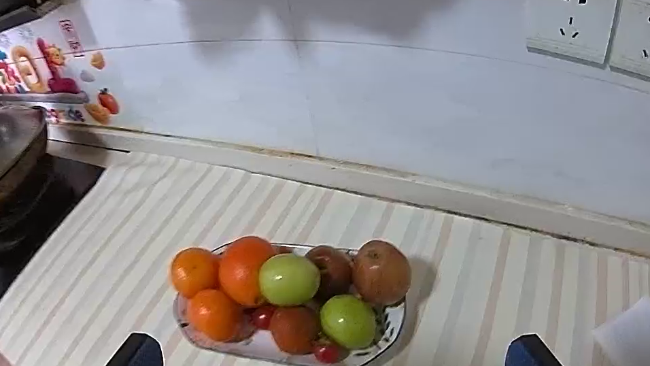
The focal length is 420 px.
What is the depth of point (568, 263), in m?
0.488
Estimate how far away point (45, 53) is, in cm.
67.9
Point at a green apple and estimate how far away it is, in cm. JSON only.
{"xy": [287, 276], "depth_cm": 41.4}
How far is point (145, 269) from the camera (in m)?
0.570
